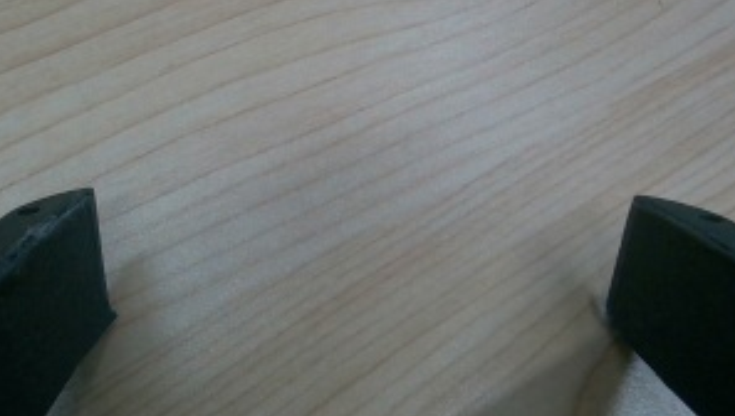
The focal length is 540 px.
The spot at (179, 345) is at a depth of 9.5cm.
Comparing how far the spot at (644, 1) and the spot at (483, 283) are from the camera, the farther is the spot at (644, 1).
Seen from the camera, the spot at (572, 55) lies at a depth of 13.3cm.
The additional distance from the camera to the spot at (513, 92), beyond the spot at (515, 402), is 2.8cm.
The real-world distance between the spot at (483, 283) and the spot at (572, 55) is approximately 6.3cm.
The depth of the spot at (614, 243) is 11.4cm.
